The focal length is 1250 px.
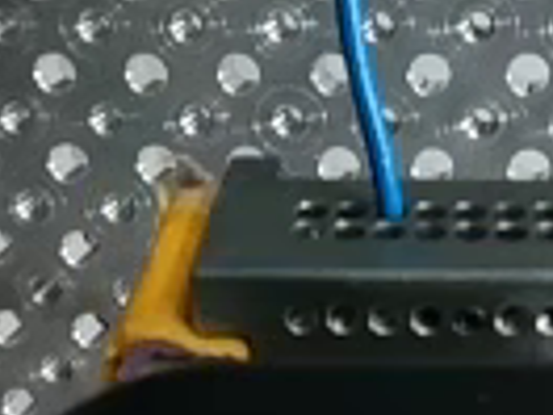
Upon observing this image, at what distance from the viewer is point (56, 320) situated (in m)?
0.296

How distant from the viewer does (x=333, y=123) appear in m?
0.261

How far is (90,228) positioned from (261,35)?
2.40 inches

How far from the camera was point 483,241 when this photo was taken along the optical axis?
119mm

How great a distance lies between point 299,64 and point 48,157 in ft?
0.201

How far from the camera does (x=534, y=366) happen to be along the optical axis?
87mm

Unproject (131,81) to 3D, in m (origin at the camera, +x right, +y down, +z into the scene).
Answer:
(-0.030, -0.027, 0.270)

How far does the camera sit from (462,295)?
0.376ft

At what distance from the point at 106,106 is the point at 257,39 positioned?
0.038 meters

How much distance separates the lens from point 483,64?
248 mm

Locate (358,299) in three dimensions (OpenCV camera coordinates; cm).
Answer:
(0.8, 0.9, 11.6)

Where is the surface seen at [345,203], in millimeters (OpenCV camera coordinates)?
(7, 0, 127)

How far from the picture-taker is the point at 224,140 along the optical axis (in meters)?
0.269

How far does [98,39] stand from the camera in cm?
26.8

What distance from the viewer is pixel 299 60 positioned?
258 mm
